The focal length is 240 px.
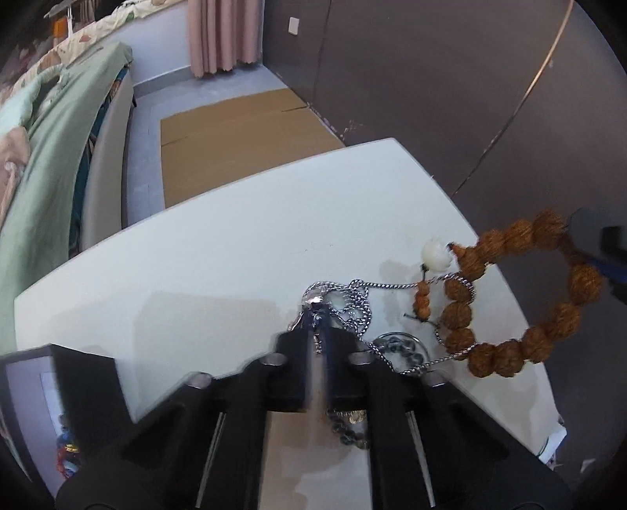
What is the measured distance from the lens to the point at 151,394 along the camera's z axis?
10.0cm

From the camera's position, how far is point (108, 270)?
0.126 metres

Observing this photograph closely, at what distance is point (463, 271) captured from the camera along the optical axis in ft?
0.356

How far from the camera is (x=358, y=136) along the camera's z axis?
774mm

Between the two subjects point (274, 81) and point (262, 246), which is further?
point (274, 81)

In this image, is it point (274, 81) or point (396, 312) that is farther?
point (274, 81)

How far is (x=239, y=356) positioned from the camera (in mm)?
121

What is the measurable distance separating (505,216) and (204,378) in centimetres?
59.8

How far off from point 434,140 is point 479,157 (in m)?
0.136

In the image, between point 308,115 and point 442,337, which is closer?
point 442,337

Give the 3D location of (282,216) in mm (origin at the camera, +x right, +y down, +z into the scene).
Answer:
(-21, -24, 162)

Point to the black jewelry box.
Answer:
[47, 400]

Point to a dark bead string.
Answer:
[346, 429]

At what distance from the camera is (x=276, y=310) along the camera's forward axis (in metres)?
0.135

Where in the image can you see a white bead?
(436, 253)

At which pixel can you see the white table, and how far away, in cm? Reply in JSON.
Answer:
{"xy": [220, 251], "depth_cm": 14.6}

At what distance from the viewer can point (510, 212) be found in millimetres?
398

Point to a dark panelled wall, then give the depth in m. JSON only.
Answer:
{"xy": [451, 79], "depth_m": 0.380}

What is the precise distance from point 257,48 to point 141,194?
3.666ft

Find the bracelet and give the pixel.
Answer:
(521, 298)

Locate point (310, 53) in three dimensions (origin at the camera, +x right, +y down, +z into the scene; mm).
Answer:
(-16, -839, 764)

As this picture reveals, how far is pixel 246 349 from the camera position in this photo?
12.3cm

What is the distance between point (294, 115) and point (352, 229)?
95.8 cm
